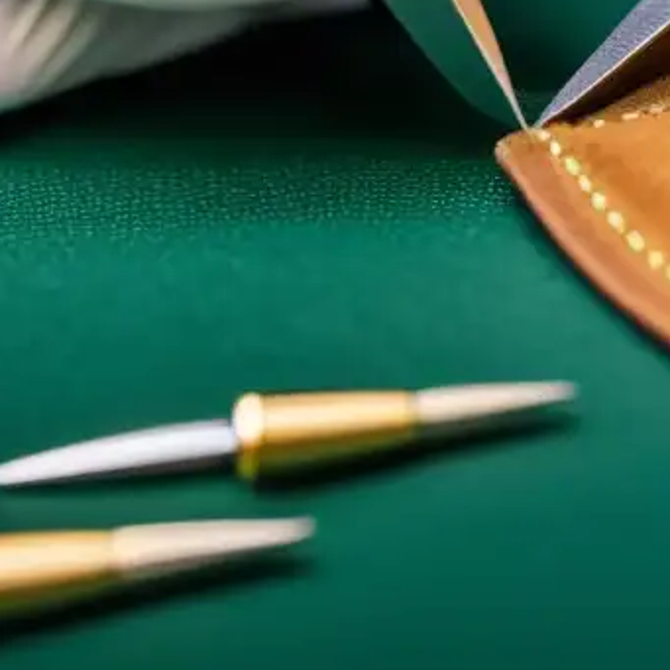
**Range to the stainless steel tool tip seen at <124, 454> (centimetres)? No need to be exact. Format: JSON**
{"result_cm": 25}

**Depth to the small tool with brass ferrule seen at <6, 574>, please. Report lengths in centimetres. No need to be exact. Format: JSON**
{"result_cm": 23}

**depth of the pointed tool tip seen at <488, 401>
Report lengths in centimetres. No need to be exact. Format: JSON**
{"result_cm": 25}

